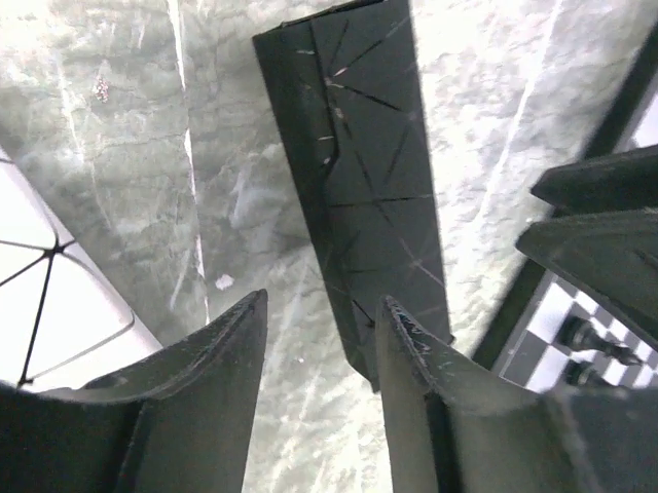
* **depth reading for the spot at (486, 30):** 219 millimeters.
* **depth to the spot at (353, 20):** 142 millimeters.
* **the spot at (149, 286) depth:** 168 millimeters.
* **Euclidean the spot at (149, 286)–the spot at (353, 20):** 118 millimeters.
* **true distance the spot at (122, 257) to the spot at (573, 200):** 177 millimeters.
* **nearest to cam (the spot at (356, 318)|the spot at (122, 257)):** The spot at (122, 257).
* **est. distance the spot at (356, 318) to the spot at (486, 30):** 157 millimeters.
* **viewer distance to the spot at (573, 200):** 181 millimeters.
